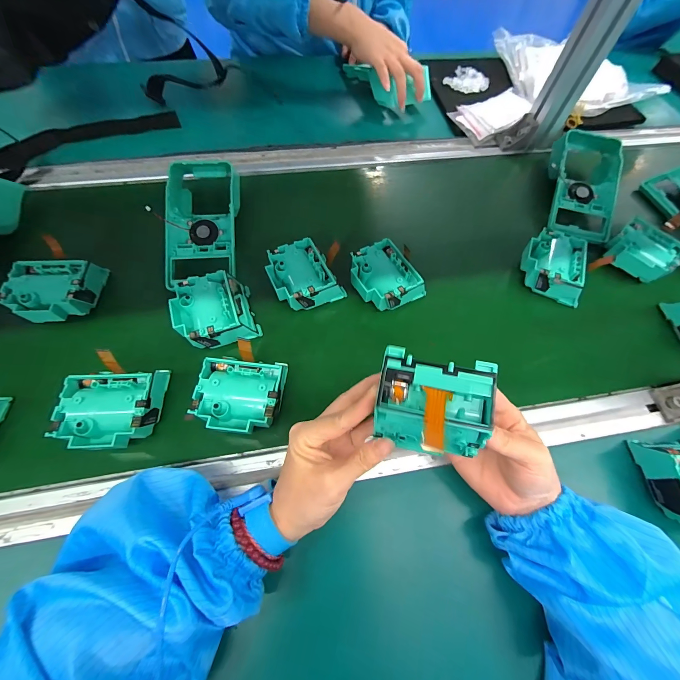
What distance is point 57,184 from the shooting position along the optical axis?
1.467 feet

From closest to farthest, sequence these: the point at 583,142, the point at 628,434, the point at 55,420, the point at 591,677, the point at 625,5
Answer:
1. the point at 591,677
2. the point at 55,420
3. the point at 628,434
4. the point at 625,5
5. the point at 583,142

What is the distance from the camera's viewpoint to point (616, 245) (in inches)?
15.78

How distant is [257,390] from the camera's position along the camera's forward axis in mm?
287

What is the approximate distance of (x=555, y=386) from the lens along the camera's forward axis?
1.145 ft

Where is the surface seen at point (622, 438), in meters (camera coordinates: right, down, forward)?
(0.286, 0.100, 0.318)

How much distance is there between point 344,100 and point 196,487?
2.160 ft

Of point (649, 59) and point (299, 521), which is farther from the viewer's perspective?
point (649, 59)

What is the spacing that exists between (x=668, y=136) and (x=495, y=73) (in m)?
0.333

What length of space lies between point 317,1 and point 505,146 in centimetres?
35.4

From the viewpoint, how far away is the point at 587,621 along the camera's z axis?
20.9 cm

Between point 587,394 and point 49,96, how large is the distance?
92.8 cm

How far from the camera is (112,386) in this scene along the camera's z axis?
0.949 ft

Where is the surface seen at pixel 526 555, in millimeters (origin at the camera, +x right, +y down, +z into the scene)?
(133, 154, 224)

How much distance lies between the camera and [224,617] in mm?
193

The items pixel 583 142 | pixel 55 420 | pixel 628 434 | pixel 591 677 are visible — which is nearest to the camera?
pixel 591 677

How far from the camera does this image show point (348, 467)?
0.222m

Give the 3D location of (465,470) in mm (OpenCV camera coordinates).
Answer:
(105, 108, 261)

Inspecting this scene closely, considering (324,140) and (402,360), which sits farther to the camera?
(324,140)

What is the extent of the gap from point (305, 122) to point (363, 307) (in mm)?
373

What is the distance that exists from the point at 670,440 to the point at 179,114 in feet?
2.724

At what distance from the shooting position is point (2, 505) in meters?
0.274
